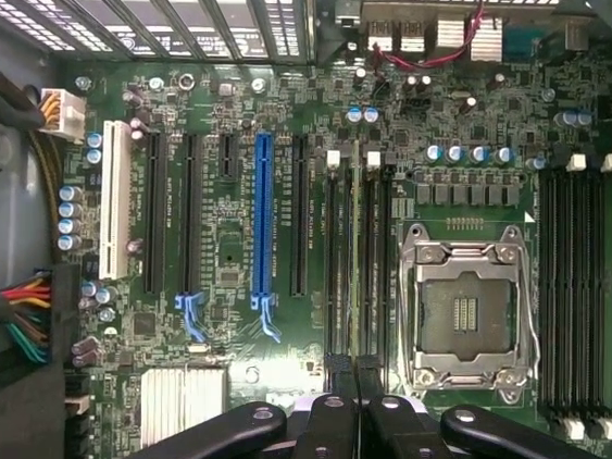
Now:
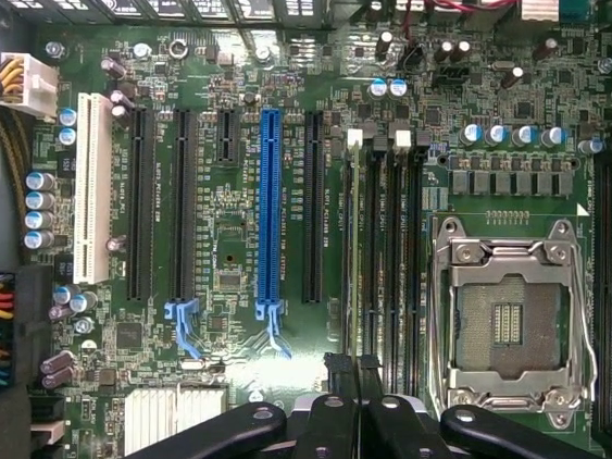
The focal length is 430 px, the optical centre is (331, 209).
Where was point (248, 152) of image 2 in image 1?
[245, 169]
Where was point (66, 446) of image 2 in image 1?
[91, 417]
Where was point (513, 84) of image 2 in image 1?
[469, 111]
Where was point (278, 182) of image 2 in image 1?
[270, 194]
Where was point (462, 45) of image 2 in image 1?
[425, 79]
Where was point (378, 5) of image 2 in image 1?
[354, 46]
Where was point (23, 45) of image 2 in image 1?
[56, 78]
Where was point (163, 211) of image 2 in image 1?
[173, 218]
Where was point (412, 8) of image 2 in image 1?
[381, 49]
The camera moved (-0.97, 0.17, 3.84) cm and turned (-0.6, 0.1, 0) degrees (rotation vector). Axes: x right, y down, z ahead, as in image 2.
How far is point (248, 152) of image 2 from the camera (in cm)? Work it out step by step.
Match in image 1: (245, 169)
Lens distortion: small
Corrected for the turn = (245, 169) rotated by (0.6, -0.1, 0) degrees = (244, 164)
Parallax in y = 164 - 152 = 12 px
Pixels from centre = 164 - 209 = -45 px
Depth = (focal length × move down - pixels from centre × move ahead) / parallax = (430 × 0.17 - (-45) × 3.84) / 12 = (73.1 - (-172.8)) / 12 = 245.9 / 12 = 20.5 cm
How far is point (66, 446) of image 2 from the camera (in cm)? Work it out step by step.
Match in image 1: (91, 417)
Lens distortion: small
Corrected for the turn = (91, 417) rotated by (0.6, -0.1, 0) degrees = (91, 412)
Parallax in y = 412 - 446 = -34 px
Pixels from centre = 412 - 209 = 203 px
Depth = (focal length × move down - pixels from centre × move ahead) / parallax = (430 × 0.17 - 203 × 3.84) / (-34) = (73.1 - 779.52) / (-34) = -706.42 / (-34) = 20.8 cm
